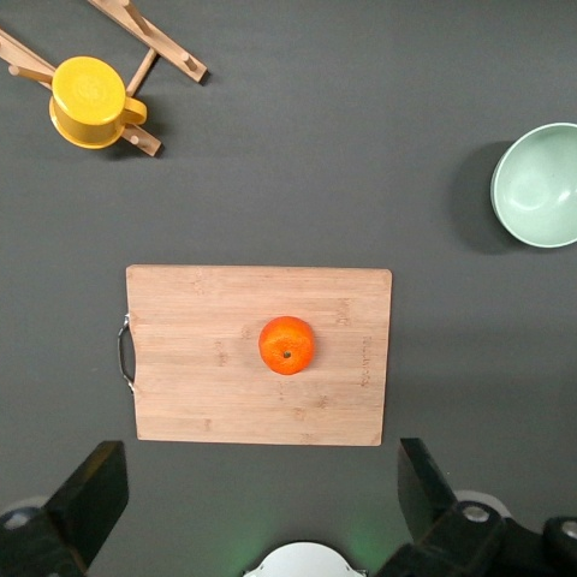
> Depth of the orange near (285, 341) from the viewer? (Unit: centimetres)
53.4 cm
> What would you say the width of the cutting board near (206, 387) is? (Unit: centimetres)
32.5 cm
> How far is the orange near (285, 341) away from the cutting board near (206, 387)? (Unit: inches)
5.8 in
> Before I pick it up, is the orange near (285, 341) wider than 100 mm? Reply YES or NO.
NO
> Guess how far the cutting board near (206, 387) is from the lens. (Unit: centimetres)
61.3 cm
